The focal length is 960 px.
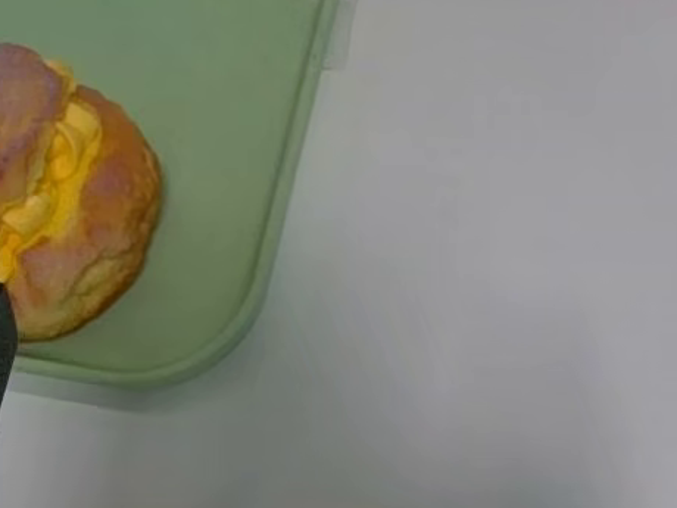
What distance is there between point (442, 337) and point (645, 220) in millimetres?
62

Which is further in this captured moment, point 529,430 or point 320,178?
point 320,178

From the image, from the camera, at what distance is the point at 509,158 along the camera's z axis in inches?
10.52

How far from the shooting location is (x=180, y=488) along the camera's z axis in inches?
9.32

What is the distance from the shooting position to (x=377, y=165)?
271 mm

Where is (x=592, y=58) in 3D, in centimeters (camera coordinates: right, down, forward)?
(7.1, -5.4, 27.9)

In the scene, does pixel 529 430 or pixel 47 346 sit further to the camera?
pixel 47 346

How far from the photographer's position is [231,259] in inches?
10.25

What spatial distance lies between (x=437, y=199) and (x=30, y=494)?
0.134 m

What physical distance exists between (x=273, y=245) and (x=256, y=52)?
0.213 ft

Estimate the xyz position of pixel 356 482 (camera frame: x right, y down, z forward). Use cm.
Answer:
(0.4, 5.7, 23.2)

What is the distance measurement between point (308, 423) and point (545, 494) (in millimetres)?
61

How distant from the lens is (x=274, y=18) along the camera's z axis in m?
0.295

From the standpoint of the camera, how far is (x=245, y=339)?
0.829 feet

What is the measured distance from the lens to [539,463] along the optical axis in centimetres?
22.9

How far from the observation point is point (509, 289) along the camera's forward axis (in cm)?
25.0

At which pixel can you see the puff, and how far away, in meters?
(2, 189), 0.221 meters

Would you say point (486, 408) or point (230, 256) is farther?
point (230, 256)
